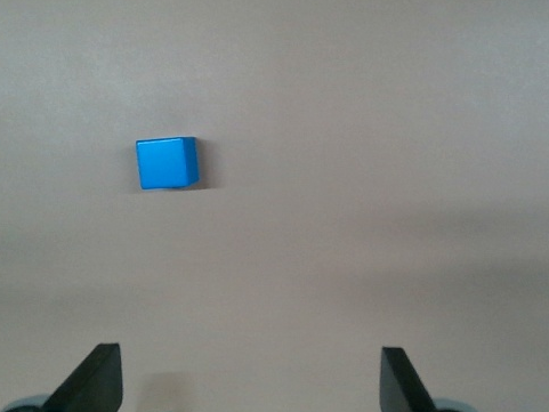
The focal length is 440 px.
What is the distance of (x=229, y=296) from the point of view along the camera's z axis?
518 millimetres

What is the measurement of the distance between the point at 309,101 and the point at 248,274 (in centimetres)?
20.7

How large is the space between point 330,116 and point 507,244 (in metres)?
0.246

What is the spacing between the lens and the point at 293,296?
0.514 meters

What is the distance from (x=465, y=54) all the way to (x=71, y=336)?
553mm

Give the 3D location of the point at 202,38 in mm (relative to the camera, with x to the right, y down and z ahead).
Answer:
(-77, -180, 469)

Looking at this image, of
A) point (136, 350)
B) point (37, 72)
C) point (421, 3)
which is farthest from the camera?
point (136, 350)

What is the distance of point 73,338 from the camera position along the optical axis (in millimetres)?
538

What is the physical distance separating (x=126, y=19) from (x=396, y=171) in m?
0.335

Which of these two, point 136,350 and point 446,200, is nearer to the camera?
point 446,200

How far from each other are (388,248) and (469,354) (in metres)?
0.162

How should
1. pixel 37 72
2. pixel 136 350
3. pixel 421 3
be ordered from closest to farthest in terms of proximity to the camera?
pixel 421 3 → pixel 37 72 → pixel 136 350

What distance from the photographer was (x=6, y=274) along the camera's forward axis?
52.8cm

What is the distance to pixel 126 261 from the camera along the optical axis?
51.8 centimetres

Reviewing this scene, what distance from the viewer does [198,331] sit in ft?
1.731

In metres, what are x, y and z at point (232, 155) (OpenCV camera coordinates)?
(-0.047, -0.056, 0.490)

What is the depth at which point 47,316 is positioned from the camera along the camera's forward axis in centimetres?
53.5

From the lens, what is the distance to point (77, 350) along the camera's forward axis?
1.773 feet

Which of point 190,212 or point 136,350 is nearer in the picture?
point 190,212

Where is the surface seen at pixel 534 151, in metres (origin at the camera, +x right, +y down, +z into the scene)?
(0.284, -0.060, 0.471)

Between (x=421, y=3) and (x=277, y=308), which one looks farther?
(x=277, y=308)

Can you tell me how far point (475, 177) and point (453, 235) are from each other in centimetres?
6.9

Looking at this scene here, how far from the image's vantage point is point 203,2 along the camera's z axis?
18.23 inches
